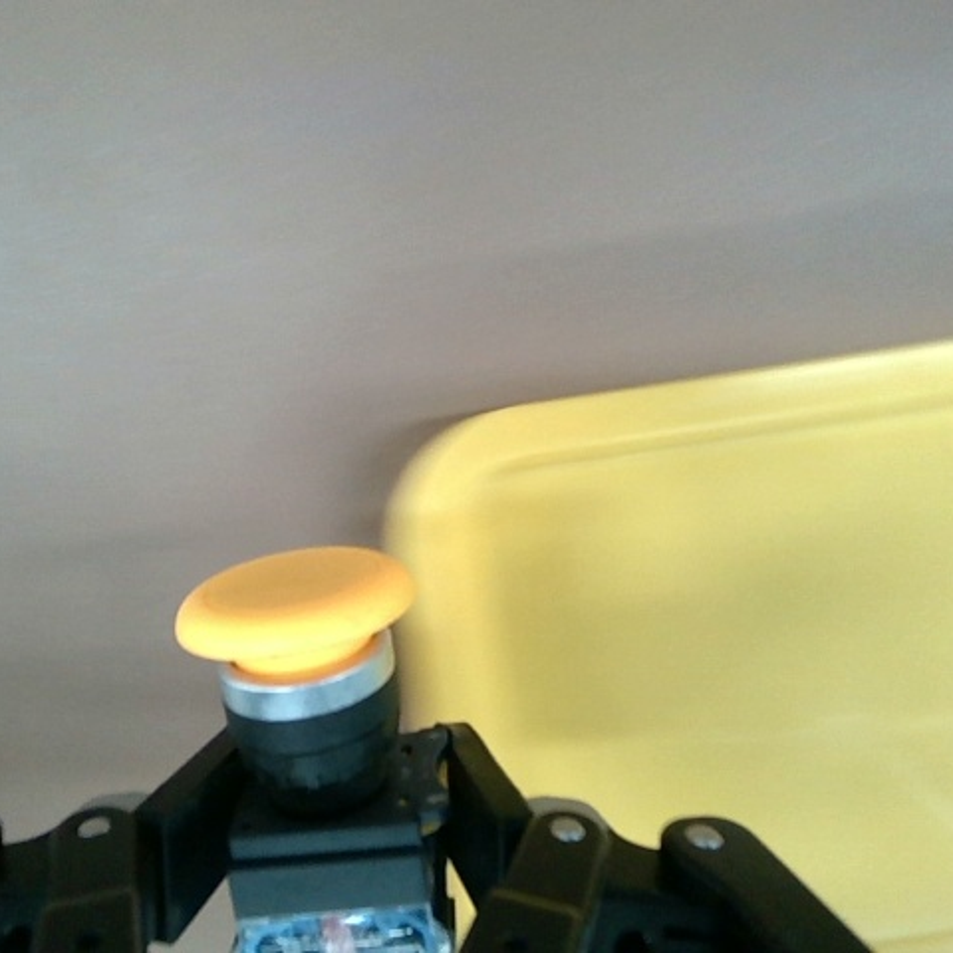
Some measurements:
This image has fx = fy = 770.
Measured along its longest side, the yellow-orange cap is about 3.8 centimetres.
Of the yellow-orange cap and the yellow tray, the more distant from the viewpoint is the yellow tray.
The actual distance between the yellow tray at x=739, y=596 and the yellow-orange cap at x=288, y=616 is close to 18.1 centimetres.
